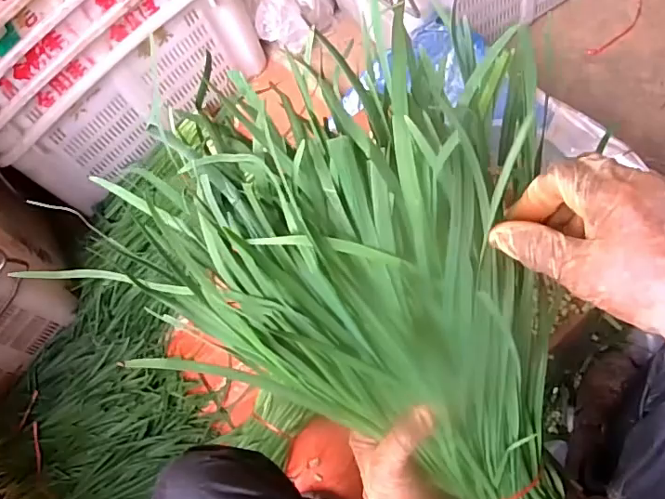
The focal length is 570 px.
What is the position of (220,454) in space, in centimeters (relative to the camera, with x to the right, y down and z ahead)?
(-12.5, 21.6, 57.3)

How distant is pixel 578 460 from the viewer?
2.419 feet

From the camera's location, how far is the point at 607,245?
0.28 metres

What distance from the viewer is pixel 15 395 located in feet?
3.43

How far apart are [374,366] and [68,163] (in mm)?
929

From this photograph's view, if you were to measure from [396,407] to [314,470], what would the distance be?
58.4 cm

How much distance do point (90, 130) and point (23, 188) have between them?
7.45 inches

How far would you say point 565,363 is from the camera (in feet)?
2.70

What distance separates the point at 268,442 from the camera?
0.89 meters

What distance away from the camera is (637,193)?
26.8cm

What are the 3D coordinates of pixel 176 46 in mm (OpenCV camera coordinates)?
(-330, -395, 1078)

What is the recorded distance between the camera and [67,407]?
1005 mm

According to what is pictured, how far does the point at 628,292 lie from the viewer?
0.880ft

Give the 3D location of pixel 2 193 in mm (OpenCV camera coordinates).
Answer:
(-665, -90, 1000)

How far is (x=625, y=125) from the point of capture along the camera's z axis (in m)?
1.00
